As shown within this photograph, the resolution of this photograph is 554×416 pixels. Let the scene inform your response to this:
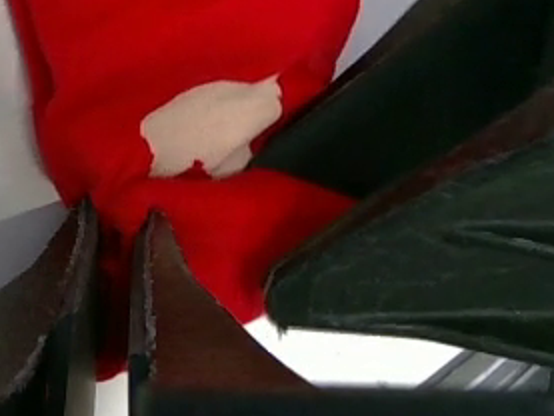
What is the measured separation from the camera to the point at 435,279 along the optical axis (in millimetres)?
153

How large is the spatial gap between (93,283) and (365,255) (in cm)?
6.0

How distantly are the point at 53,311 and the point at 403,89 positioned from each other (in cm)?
10.8

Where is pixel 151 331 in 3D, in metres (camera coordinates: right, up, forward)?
(-0.014, -0.014, 0.088)

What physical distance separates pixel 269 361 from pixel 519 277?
0.087 m

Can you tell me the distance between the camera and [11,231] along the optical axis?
139mm

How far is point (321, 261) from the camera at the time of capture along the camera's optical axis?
0.148 m

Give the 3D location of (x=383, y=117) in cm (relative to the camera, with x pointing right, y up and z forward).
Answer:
(2.3, 2.1, 18.0)

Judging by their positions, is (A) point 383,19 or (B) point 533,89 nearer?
(B) point 533,89

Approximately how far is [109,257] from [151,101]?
0.047 meters

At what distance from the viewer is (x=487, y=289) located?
15.6cm

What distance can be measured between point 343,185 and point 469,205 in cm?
4.7

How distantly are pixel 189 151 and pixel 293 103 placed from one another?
29 mm

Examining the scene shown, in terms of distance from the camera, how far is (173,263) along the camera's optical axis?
0.373ft

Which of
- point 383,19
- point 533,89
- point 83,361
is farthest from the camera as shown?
point 383,19

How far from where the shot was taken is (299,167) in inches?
7.10

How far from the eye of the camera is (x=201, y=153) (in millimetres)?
164

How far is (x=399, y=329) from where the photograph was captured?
158mm

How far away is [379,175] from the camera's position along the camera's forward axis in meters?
0.188

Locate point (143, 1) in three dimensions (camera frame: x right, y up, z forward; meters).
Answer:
(-0.025, 0.039, 0.143)

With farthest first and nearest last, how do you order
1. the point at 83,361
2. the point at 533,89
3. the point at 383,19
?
1. the point at 383,19
2. the point at 533,89
3. the point at 83,361
